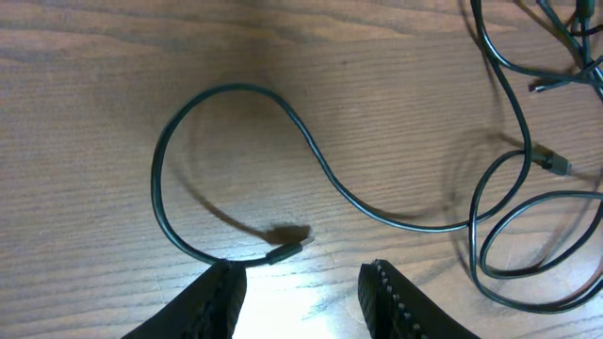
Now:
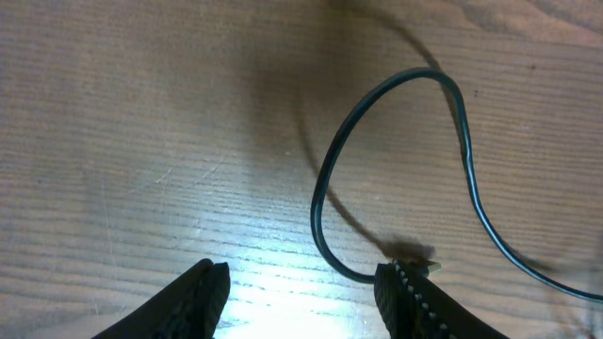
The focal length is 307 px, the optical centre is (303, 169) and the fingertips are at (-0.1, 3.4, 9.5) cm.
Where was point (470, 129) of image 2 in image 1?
[306, 121]
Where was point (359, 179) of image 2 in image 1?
[227, 185]
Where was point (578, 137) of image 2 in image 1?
[397, 107]
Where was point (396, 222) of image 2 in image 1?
[270, 213]
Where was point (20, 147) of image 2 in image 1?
out of view
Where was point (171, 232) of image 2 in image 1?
[65, 275]
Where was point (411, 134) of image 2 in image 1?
[261, 137]
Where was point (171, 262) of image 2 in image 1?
[73, 303]
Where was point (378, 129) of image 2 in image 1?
[231, 139]
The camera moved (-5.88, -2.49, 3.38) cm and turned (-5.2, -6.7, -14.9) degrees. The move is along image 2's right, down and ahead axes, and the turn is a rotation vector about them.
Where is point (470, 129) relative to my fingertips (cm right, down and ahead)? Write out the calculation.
Match in image 1: (306, 121)
Lens distortion: small
Corrected for the turn = (306, 121) rotated by (5.2, 6.7, 14.9) degrees = (358, 99)
Parallax in x = 358 − 470 = -112 px
Pixels from centre = 358 − 303 = 55 px
Depth = (focal length × move right − pixels from centre × move ahead) ÷ parallax = (307 × (-5.88) − 55 × 3.38) ÷ (-112) = (-1805.16 − 185.9) ÷ (-112) = -1991.06 ÷ (-112) = 17.8 cm
Right of the camera = (x − centre x) × depth ÷ focal length = (470 − 303) × 17.8 ÷ 307 = 9.7 cm
Down from the camera = (y − centre y) × depth ÷ focal length = (129 − 169) × 17.8 ÷ 307 = -2.3 cm
Offset = (right, down, depth) − fingertips = (9.7, -2.3, 17.8) − (-0.1, 3.4, 9.5) = (9.8, -5.7, 8.3) cm
Is that point where the fingertips would close? no
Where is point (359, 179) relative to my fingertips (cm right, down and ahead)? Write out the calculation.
Match in image 1: (227, 185)
Lens distortion: small
Corrected for the turn = (227, 185) rotated by (5.2, 6.7, 14.9) degrees = (266, 142)
Parallax in x = 266 − 359 = -93 px
Pixels from centre = 266 − 303 = -37 px
Depth = (focal length × move right − pixels from centre × move ahead) ÷ parallax = (307 × (-5.88) − (-37) × 3.38) ÷ (-93) = (-1805.16 − (-125.06)) ÷ (-93) = -1680.1 ÷ (-93) = 18.1 cm
Right of the camera = (x − centre x) × depth ÷ focal length = (359 − 303) × 18.1 ÷ 307 = 3.3 cm
Down from the camera = (y − centre y) × depth ÷ focal length = (179 − 169) × 18.1 ÷ 307 = 0.6 cm
Offset = (right, down, depth) − fingertips = (3.3, 0.6, 18.1) − (-0.1, 3.4, 9.5) = (3.4, -2.8, 8.6) cm
Is that point where the fingertips would close? no
